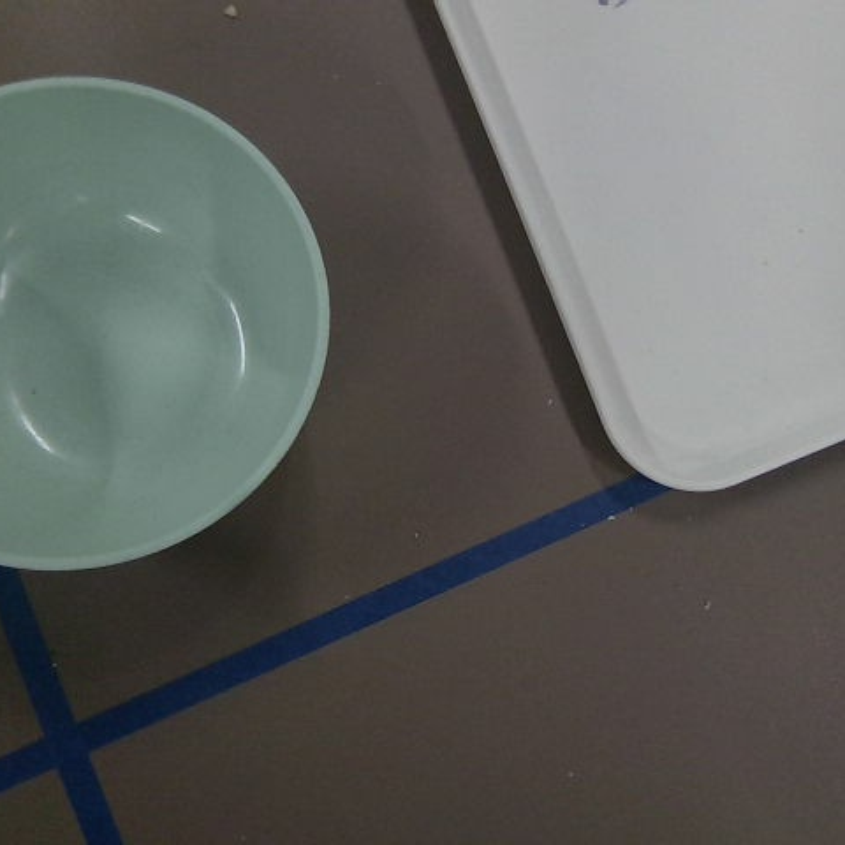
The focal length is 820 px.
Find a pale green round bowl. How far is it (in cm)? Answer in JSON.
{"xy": [127, 300], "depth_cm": 25.8}
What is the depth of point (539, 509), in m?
0.281
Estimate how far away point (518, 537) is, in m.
0.279
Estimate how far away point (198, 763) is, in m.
0.259
